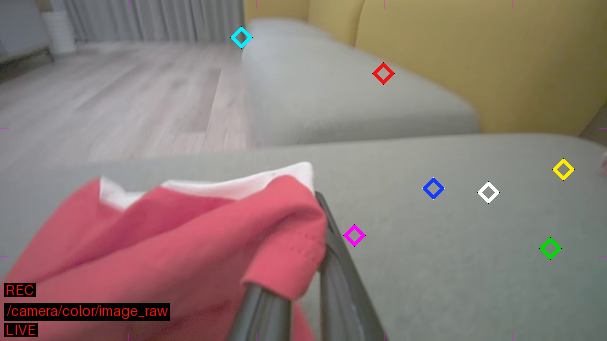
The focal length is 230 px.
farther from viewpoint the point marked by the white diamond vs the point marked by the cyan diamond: point marked by the cyan diamond
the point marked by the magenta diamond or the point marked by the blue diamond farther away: point marked by the blue diamond
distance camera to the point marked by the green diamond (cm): 19
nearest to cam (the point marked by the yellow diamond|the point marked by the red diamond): point marked by the yellow diamond
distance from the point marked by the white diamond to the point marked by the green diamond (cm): 7
